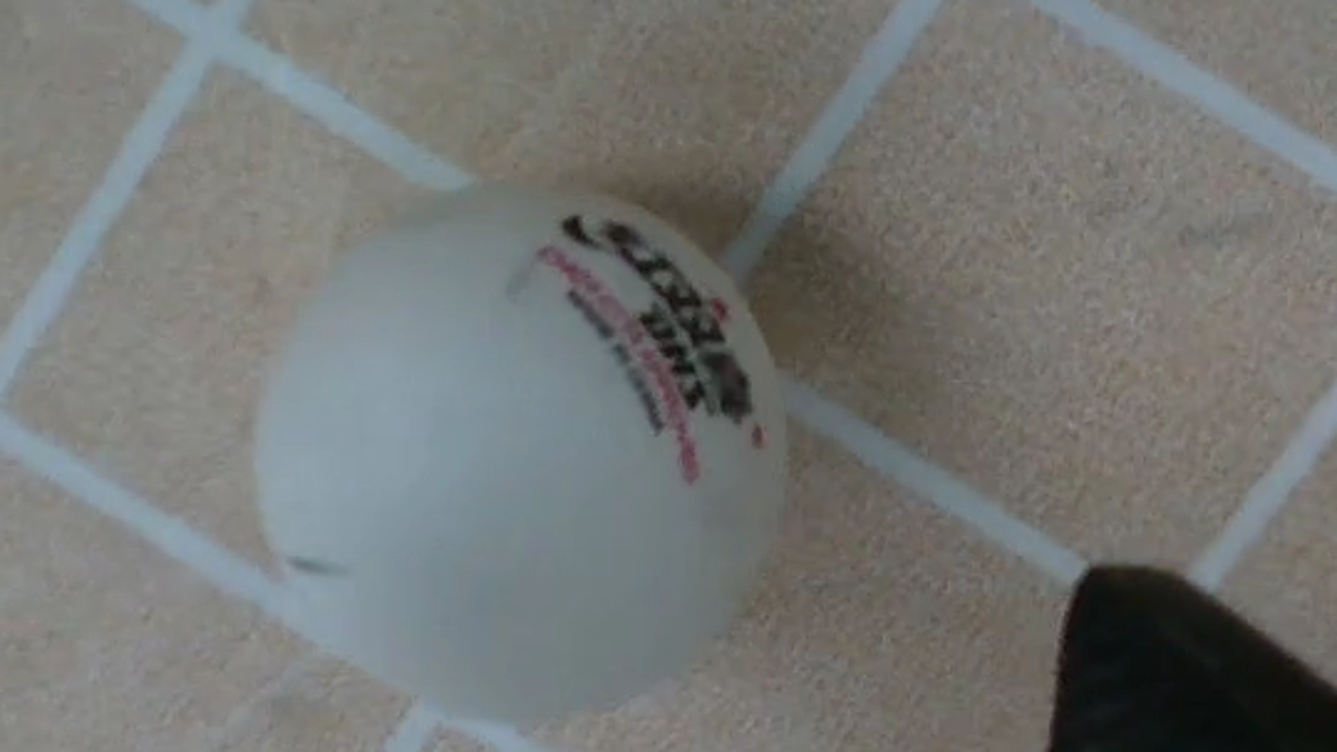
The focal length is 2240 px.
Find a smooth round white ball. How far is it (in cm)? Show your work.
Location: (524, 395)
Endpoints: (407, 689), (645, 211)
Size in pixels = √((645 - 407)² + (689 - 211)²) = 534 px
Real size ≈ 3.9 cm
Depth = focal length × real size / size in pixels = 2240 × 3.9 / 534 = 16.4 cm
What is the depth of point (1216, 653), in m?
0.102
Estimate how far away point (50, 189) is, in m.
0.192
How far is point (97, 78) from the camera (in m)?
0.190
